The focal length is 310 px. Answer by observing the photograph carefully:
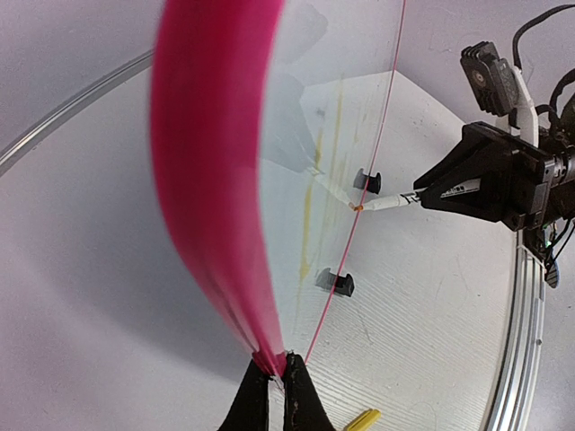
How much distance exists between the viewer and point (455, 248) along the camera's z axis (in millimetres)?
406

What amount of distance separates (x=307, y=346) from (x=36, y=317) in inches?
10.87

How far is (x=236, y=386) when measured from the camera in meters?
0.251

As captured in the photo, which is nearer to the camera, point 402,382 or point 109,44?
point 402,382

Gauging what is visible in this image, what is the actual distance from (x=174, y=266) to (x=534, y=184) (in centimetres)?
32.8

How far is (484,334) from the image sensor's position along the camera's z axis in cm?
34.8

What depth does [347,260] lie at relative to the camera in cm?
34.6

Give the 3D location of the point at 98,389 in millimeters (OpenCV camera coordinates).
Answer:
(-165, 163, 212)

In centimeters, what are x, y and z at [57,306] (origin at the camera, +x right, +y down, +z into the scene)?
(-21.6, 9.4, 23.4)

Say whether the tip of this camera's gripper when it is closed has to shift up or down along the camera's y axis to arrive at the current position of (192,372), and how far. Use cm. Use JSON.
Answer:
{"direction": "down", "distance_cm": 9.7}

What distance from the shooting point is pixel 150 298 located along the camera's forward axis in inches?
10.57

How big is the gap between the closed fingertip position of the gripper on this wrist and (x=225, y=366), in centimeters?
19.6

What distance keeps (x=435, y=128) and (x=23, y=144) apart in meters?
0.697

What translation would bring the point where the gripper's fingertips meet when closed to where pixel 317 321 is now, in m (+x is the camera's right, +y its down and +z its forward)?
(0.039, 0.064, 0.207)

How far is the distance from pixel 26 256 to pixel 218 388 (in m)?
0.240

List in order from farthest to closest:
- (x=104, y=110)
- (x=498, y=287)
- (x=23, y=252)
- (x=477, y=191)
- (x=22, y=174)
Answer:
(x=498, y=287), (x=104, y=110), (x=22, y=174), (x=23, y=252), (x=477, y=191)

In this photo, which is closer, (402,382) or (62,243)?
(62,243)

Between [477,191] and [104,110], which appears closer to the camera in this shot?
[477,191]

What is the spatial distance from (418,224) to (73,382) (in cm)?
45.6

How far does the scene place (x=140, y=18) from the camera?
0.389 meters

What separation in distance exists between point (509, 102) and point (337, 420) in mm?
323

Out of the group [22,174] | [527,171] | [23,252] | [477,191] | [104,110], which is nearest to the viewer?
[527,171]

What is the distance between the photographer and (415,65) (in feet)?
1.993

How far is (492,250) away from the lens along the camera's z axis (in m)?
0.430

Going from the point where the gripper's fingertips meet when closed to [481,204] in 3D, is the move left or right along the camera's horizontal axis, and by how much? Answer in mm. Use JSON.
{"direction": "right", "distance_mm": 166}

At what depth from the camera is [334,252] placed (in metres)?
0.341

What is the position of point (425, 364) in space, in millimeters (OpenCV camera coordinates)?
(174, 185, 307)
